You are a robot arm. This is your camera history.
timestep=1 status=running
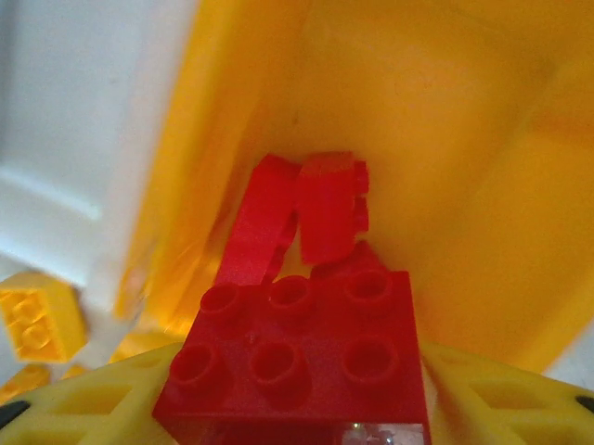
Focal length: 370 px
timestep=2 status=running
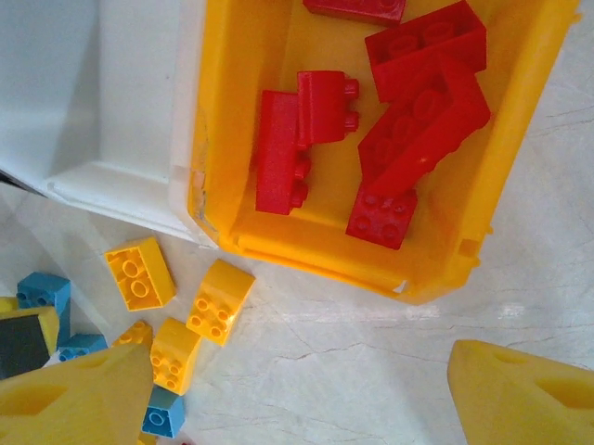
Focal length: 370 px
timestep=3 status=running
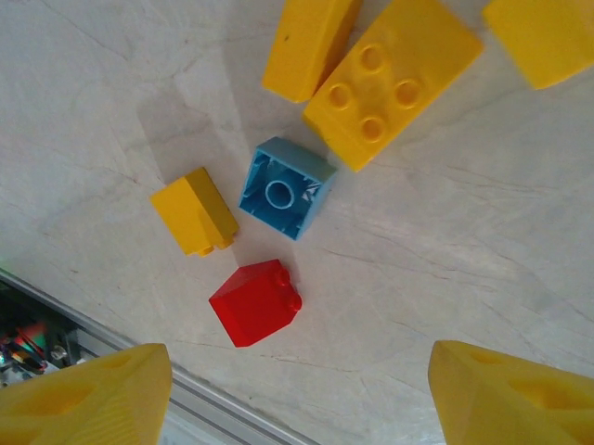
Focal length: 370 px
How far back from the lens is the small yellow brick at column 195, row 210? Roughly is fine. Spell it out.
eighteen centimetres
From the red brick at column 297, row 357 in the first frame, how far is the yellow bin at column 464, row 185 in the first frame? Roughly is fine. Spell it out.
twelve centimetres
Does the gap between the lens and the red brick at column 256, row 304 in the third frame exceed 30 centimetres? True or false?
false
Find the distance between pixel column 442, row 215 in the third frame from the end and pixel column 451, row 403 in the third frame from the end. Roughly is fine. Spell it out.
eleven centimetres
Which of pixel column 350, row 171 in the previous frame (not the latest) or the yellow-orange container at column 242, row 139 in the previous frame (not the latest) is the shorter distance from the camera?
the yellow-orange container at column 242, row 139 in the previous frame (not the latest)
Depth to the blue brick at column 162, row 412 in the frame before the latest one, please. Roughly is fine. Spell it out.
thirty centimetres
